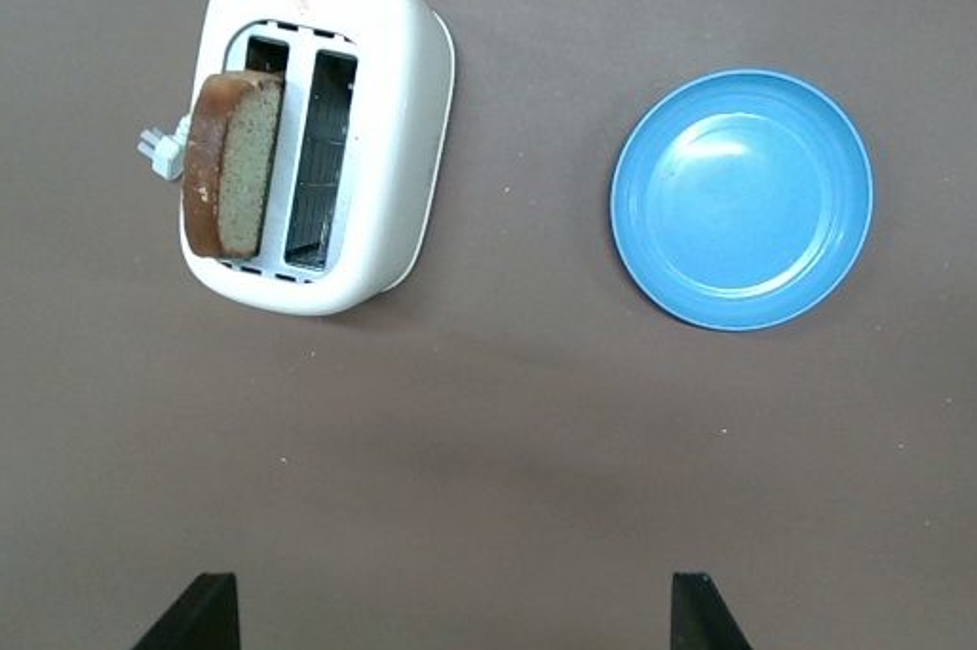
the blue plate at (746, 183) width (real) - 20 cm
